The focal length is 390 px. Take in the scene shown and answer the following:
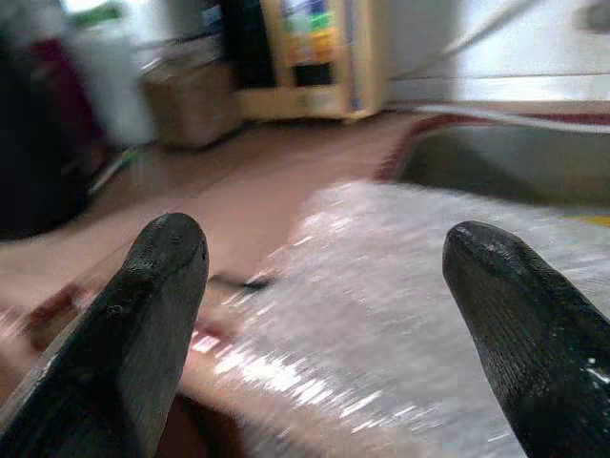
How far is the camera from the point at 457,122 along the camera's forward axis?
564mm

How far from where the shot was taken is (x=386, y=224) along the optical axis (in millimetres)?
288

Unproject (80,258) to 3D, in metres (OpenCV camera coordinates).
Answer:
(-0.215, 0.029, 0.360)

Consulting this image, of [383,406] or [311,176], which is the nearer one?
[383,406]

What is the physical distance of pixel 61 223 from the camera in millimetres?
426

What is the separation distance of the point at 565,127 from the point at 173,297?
57.5 cm

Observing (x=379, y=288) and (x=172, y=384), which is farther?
(x=379, y=288)

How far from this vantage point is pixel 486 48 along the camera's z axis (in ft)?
1.871

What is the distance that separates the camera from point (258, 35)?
536 millimetres

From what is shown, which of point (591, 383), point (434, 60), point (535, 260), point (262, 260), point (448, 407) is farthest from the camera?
point (434, 60)

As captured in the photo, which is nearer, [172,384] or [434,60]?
[172,384]

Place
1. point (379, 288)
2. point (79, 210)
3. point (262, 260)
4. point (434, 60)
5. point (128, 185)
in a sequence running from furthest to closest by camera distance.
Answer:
point (434, 60), point (128, 185), point (79, 210), point (262, 260), point (379, 288)

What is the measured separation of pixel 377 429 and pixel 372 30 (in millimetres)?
498

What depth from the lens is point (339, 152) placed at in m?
0.500

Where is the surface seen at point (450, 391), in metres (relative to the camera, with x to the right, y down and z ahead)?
(0.067, 0.078, 0.181)

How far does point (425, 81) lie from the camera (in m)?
0.629

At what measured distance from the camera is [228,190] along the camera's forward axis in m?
0.445

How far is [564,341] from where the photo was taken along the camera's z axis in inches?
2.38

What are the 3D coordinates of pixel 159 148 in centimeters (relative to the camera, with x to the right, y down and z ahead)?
(-23.8, -12.6, 61.4)

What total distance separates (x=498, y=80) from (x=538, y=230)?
1.381ft

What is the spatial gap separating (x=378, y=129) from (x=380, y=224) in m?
0.306

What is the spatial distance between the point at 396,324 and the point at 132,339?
0.177m

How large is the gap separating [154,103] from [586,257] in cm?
53.7
